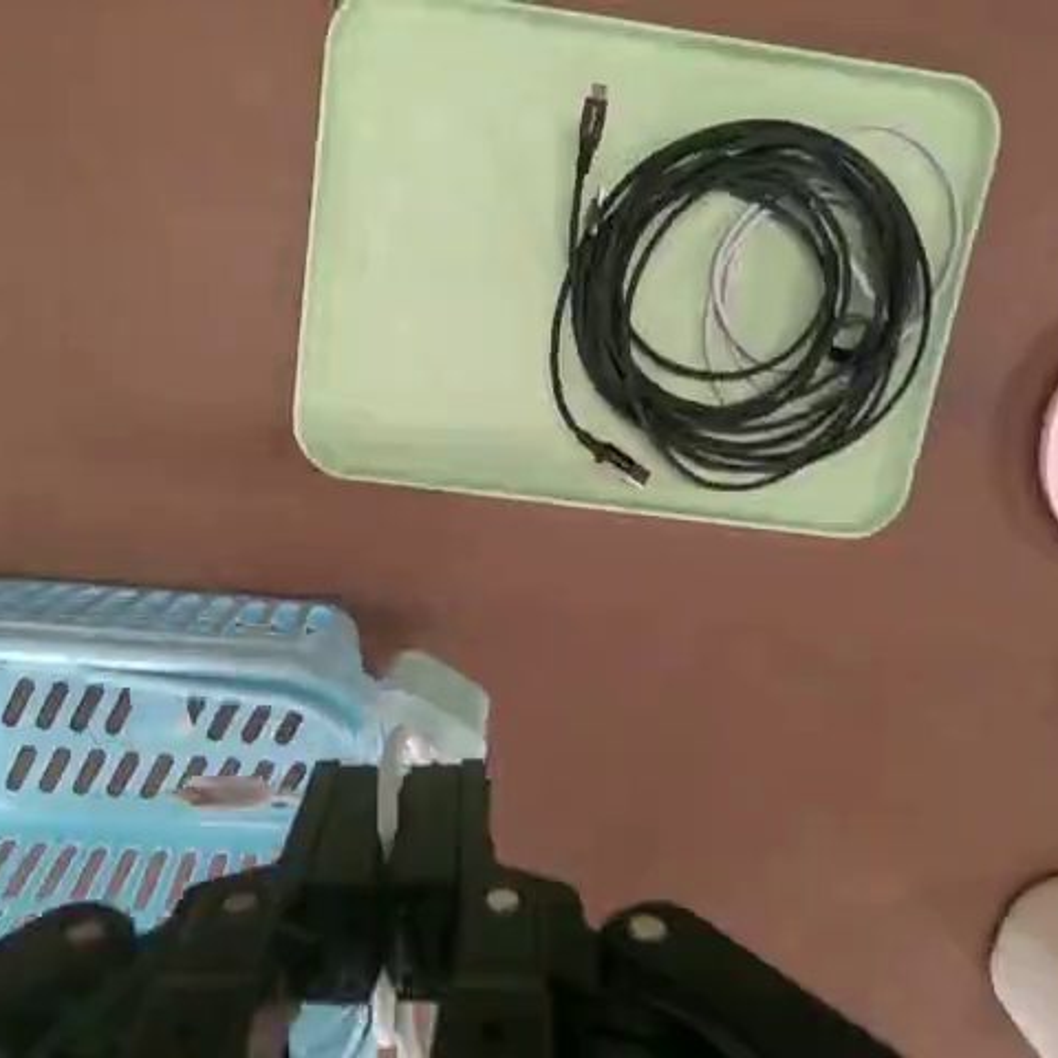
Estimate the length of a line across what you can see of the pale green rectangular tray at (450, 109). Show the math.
Actual size ≈ 38.0 cm
Edges: (310, 226), (956, 302)
Apparent size = √((956 - 310)² + (302 - 226)²) = 650 px
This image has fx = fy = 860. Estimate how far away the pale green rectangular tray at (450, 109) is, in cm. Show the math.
Depth = focal length × actual size / apparent size = 860 × 38.0 / 650 = 50.3 cm
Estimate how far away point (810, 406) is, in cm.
50.6
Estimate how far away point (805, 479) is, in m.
0.53
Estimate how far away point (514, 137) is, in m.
0.47
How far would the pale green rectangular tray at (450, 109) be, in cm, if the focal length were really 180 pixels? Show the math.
Depth = focal length × actual size / apparent size = 180 × 38.0 / 650 = 10.5 cm
